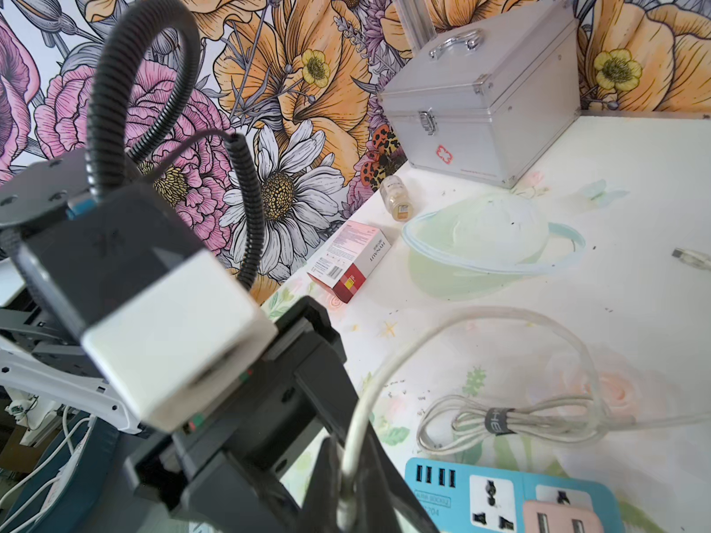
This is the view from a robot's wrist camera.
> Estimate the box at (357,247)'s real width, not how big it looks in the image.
13.2 cm.
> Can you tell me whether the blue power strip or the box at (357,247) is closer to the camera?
The blue power strip.
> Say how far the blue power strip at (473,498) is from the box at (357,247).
36.3 cm.
